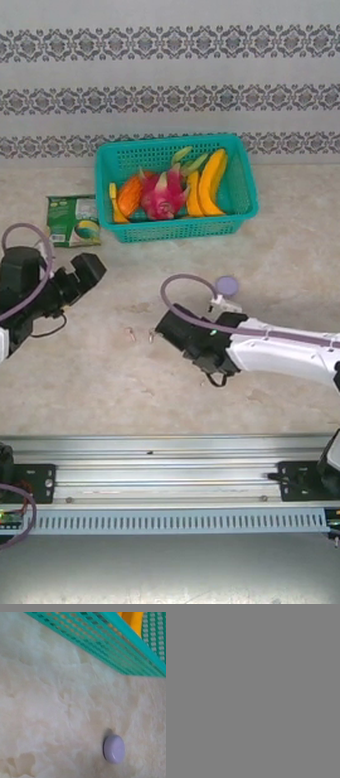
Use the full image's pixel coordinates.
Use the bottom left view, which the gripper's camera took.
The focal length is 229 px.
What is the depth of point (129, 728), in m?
0.463
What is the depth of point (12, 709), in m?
0.246
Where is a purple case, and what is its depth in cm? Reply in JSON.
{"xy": [114, 748], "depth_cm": 37.0}
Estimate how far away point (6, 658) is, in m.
0.247
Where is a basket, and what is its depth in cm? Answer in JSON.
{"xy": [103, 629], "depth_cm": 25.5}
